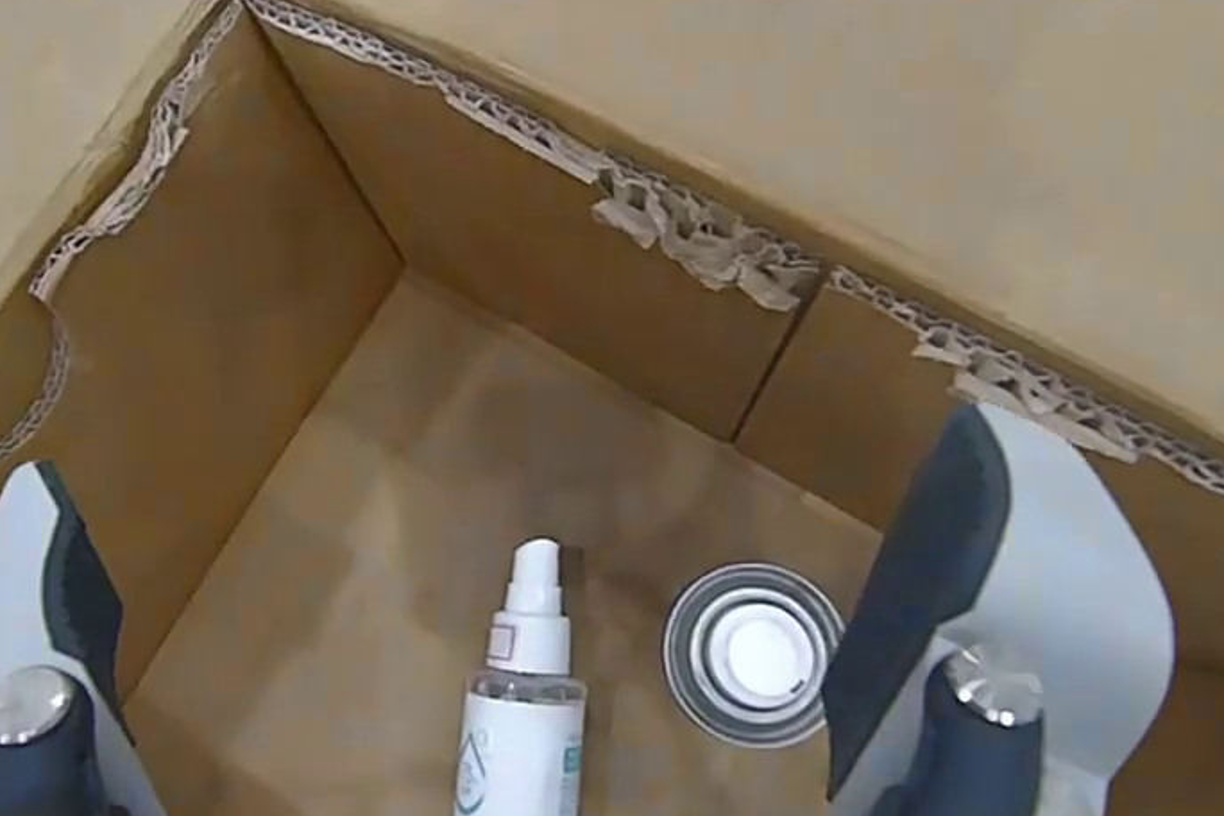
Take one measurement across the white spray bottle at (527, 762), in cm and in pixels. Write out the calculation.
Real size ~ 3.7 cm
Edge pixels: (459, 756), (580, 767)
Size in pixels = sqrt((580 - 459)**2 + (767 - 756)**2) = 121 px
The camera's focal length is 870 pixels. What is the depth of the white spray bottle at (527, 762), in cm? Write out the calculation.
Depth = focal length * real size / size in pixels = 870 * 3.7 / 121 = 26.6 cm
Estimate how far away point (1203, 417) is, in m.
0.141
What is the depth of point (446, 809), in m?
0.293
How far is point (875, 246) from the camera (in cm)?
15.6
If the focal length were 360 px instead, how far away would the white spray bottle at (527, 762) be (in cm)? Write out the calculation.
Depth = focal length * real size / size in pixels = 360 * 3.7 / 121 = 11.0 cm
